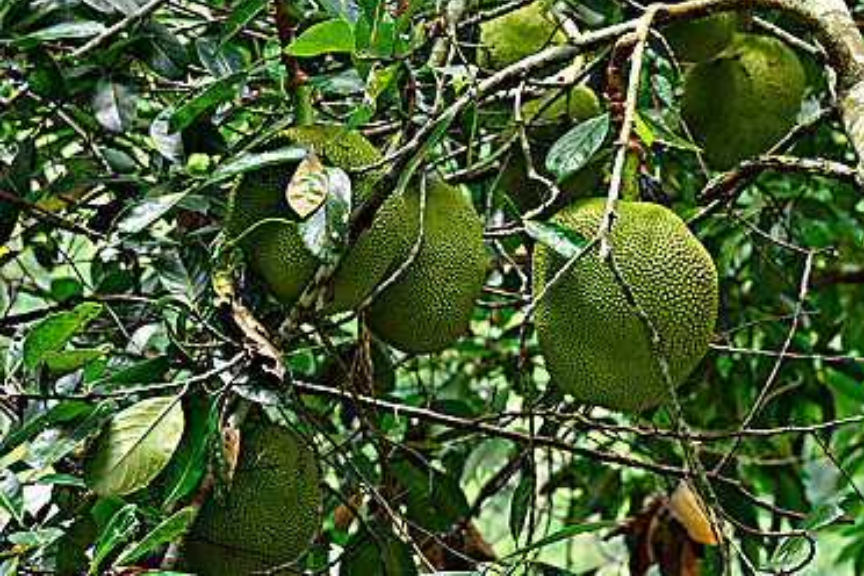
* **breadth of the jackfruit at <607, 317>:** 0.30 m
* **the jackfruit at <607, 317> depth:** 2.71 m
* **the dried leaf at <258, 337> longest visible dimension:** 0.14 m
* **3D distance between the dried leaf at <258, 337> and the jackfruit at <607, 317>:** 0.54 m
